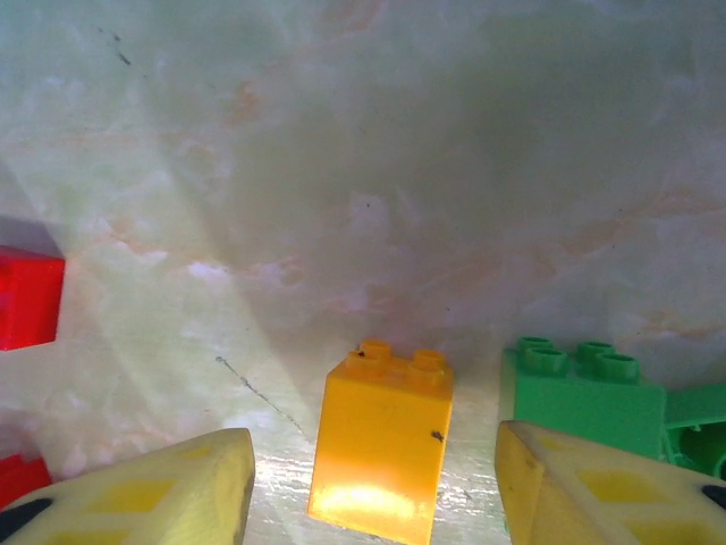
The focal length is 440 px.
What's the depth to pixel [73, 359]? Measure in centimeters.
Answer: 16.4 centimeters, roughly.
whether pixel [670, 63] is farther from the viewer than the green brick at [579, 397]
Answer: yes
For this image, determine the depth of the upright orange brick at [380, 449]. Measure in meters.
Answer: 0.109 meters, roughly.
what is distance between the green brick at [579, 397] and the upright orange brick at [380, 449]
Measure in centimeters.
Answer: Around 4.8 centimeters.
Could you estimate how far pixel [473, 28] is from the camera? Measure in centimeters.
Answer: It's roughly 13.1 centimeters from the lens.
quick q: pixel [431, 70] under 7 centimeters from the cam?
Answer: no
